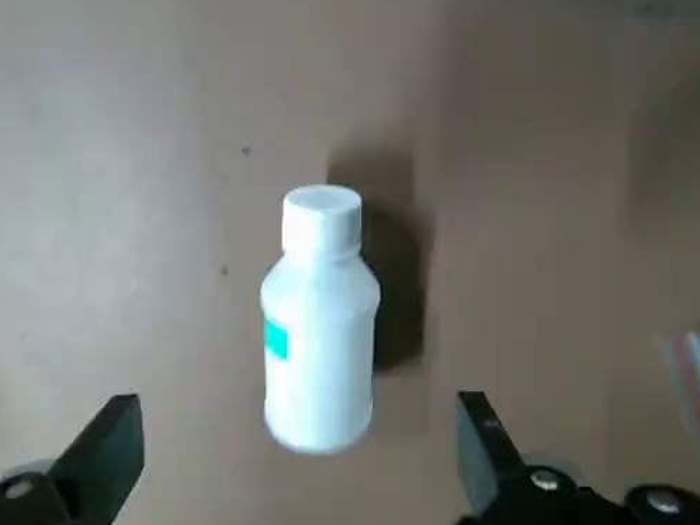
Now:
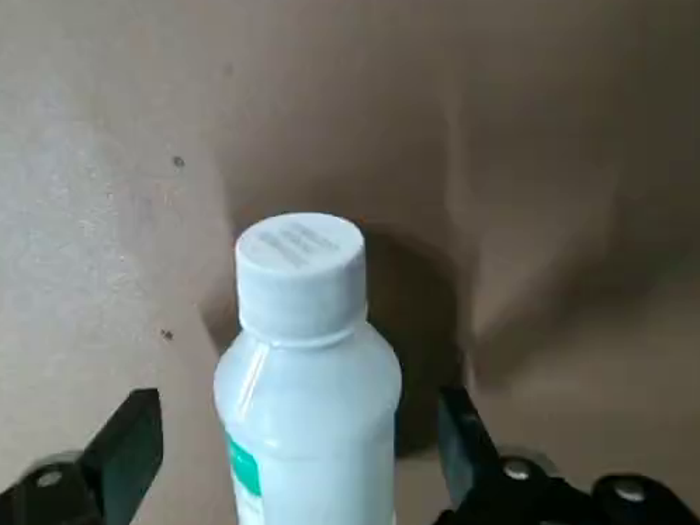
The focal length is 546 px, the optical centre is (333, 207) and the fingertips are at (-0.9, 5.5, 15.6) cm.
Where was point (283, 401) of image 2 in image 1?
[304, 294]
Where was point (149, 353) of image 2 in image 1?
[212, 283]
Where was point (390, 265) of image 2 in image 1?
[375, 226]
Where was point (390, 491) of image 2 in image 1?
[365, 373]
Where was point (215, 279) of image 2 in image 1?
[261, 232]
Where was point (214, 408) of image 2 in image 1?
[259, 309]
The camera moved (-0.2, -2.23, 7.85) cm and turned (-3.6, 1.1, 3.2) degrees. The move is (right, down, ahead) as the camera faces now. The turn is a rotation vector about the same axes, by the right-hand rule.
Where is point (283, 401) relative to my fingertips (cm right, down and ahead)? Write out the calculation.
Match in image 1: (304, 294)
Lens distortion: small
Without the rotation = (304, 294) rotated by (3.6, -1.1, -3.2) degrees = (298, 261)
Disparity in y = 261 - 401 = -140 px
Pixels from centre = 261 - 207 = 54 px
Depth = (focal length · move down - pixels from centre · move ahead) / disparity = (546 · (-2.23) - 54 · 7.85) / (-140) = (-1217.58 - 423.9) / (-140) = -1641.48 / (-140) = 11.7 cm
Right of the camera = (x - centre x) · depth / focal length = (283 - 333) · 11.7 / 546 = -1.1 cm
Down from the camera = (y - centre y) · depth / focal length = (401 - 207) · 11.7 / 546 = 4.2 cm
Offset = (right, down, depth) - fingertips = (-1.1, 4.2, 11.7) - (-0.9, 5.5, 15.6) = (-0.2, -1.3, -3.9) cm
Is that point where the fingertips would close? maybe
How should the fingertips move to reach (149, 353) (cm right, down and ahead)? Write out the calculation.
Match in image 1: (212, 283)
Lens distortion: small
Without the rotation = (212, 283) rotated by (3.6, -1.1, -3.2) degrees = (205, 255)
Disparity in y = 255 - 353 = -98 px
Pixels from centre = 255 - 207 = 48 px
Depth = (focal length · move down - pixels from centre · move ahead) / disparity = (546 · (-2.23) - 48 · 7.85) / (-98) = (-1217.58 - 376.8) / (-98) = -1594.38 / (-98) = 16.3 cm
Right of the camera = (x - centre x) · depth / focal length = (149 - 333) · 16.3 / 546 = -5.5 cm
Down from the camera = (y - centre y) · depth / focal length = (353 - 207) · 16.3 / 546 = 4.4 cm
Offset = (right, down, depth) - fingertips = (-5.5, 4.4, 16.3) - (-0.9, 5.5, 15.6) = (-4.6, -1.1, 0.7) cm
Is that point where the fingertips would close? maybe
